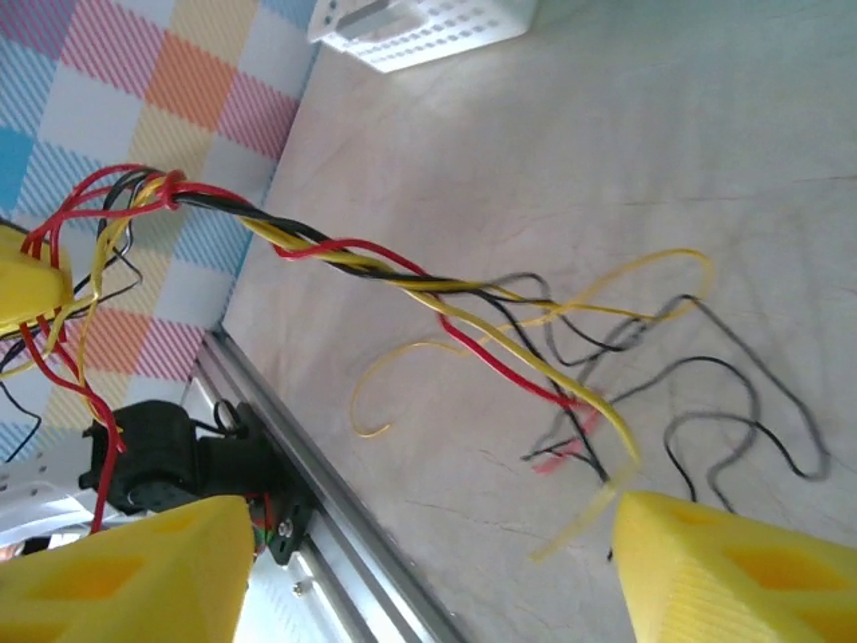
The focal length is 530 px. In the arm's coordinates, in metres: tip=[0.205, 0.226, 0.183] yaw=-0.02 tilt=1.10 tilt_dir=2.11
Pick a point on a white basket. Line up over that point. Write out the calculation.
White basket: pixel (394, 34)
Spot straight below the gripper: (755, 529)
Gap right in the image ~ -0.154 m
Gap up in the image ~ 0.365 m
Image right, in the arm's axes = (cos(yaw), sin(yaw)) = (cos(-0.02), sin(-0.02)) = (1.000, -0.020)
Image up, in the arm's axes = (-sin(yaw), cos(yaw)) = (0.020, 1.000)
Move = gap right * image right + gap up * image up = -0.154 * (1.000, -0.020) + 0.365 * (0.020, 1.000) = (-0.147, 0.368) m
Goal = tip + move = (0.205, 0.226) + (-0.147, 0.368) = (0.058, 0.594) m
Distance to move = sqrt((-0.147)**2 + 0.368**2) = 0.396 m
Lined up before the move (within 0.02 m)? 0.396 >= 0.02, so no
